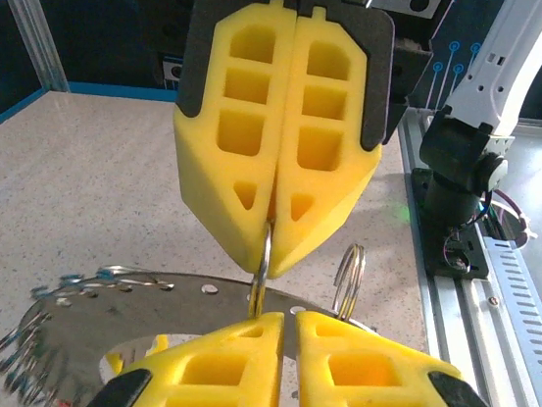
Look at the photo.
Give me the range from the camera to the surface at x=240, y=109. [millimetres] 87 mm
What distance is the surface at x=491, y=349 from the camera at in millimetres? 364 mm
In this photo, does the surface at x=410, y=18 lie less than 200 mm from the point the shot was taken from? yes
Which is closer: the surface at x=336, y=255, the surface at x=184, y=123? the surface at x=184, y=123
